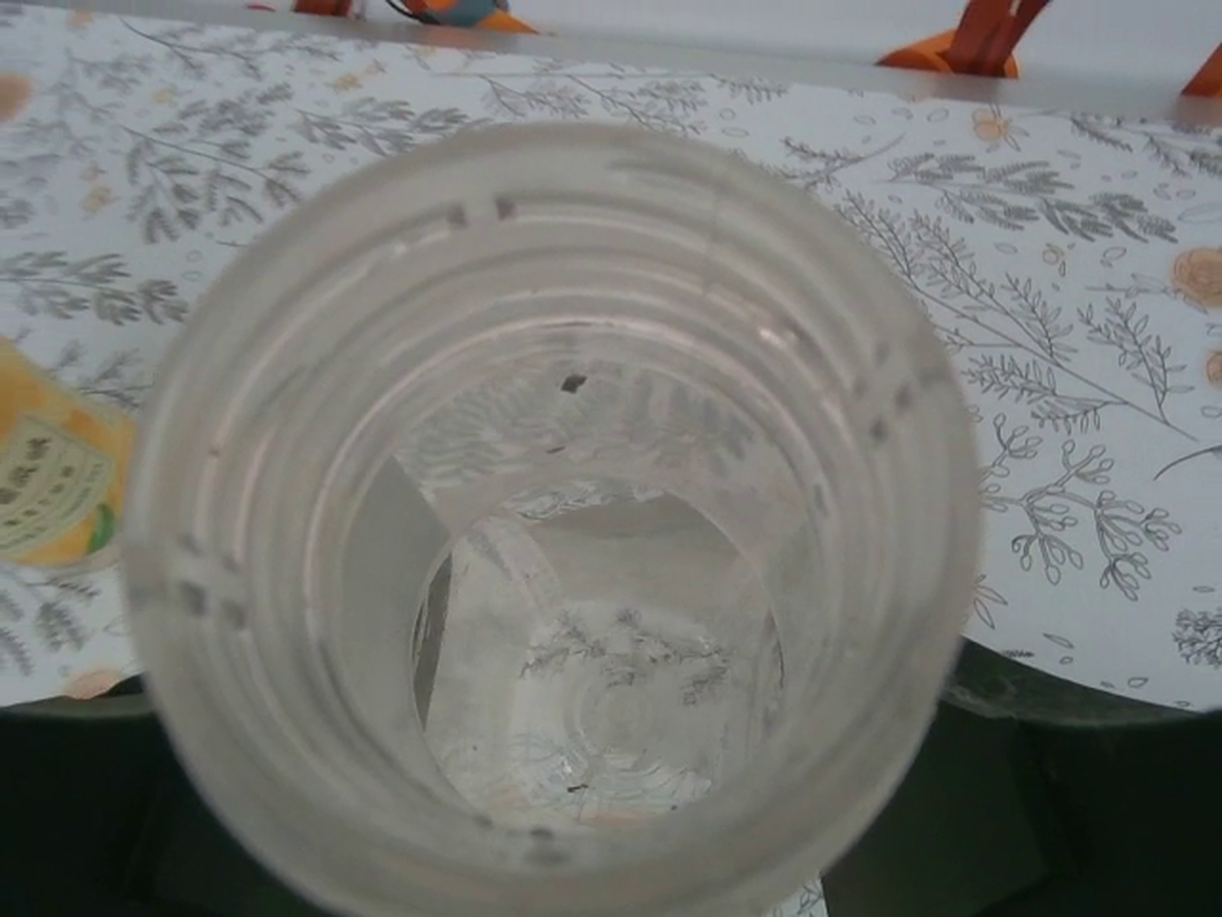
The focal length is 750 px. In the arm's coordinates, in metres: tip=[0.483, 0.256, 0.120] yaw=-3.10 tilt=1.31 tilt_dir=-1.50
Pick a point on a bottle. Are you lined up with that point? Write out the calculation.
Bottle: at (65, 444)
Where the gripper would land if lowered straight down: (647, 654)
Offset right in the picture ≈ -0.179 m
Offset up in the picture ≈ 0.057 m
Picture right, in the arm's axes = (cos(yaw), sin(yaw)) = (cos(-3.10), sin(-3.10)) = (-0.999, -0.042)
Picture up, in the arm's axes = (-sin(yaw), cos(yaw)) = (0.042, -0.999)
Move = offset right · picture right + offset up · picture up = -0.179 · (-0.999, -0.042) + 0.057 · (0.042, -0.999) = (0.181, -0.049) m
Goal = tip + move = (0.483, 0.256) + (0.181, -0.049) = (0.664, 0.207) m
Distance to move = √(0.181² + (-0.049)²) = 0.188 m
Lined up (within 0.02 m)? 0.188 ≥ 0.02, so no
